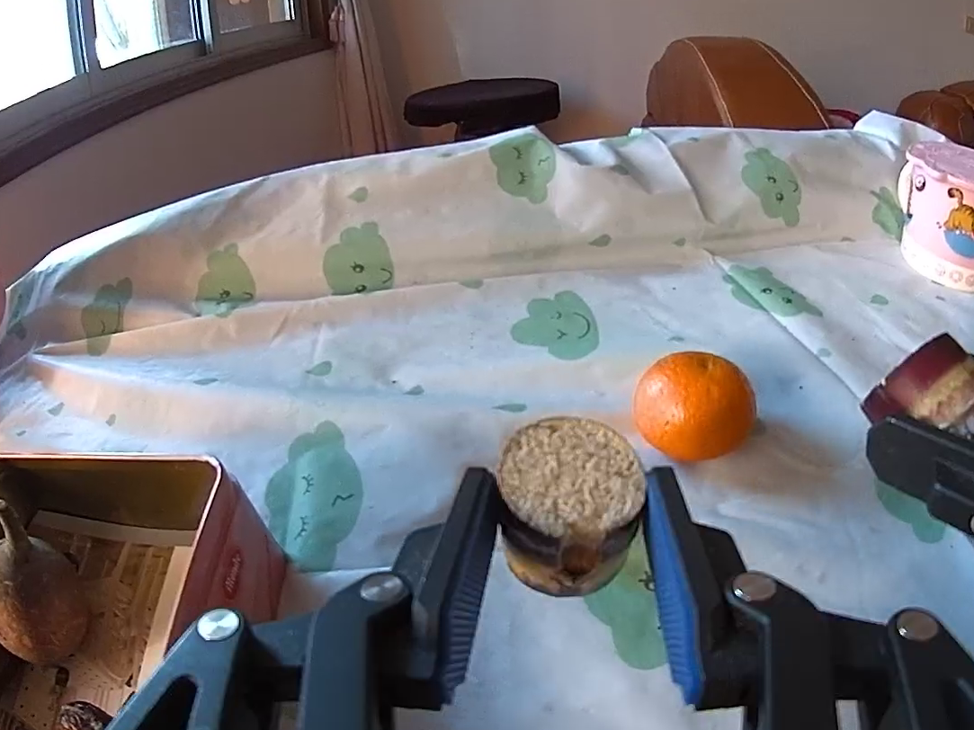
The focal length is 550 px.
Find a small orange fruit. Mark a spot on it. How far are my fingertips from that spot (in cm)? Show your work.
Where the fingertips would meet: pixel (566, 488), depth ≈ 13.1 cm
Small orange fruit: pixel (691, 401), depth ≈ 18.6 cm
Ahead = object depth − fingertip depth = 18.6 − 13.1 = 5.5 cm
Right of the fingertips ≈ 4.3 cm
Down from the fingertips ≈ -1.5 cm
Straight-line distance = √(ahead² + right² + down²) = √(5.5² + 4.3² + (-1.5)²) = 7.1 cm
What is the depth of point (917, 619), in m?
0.062
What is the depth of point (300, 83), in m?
1.691
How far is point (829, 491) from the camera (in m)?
0.184
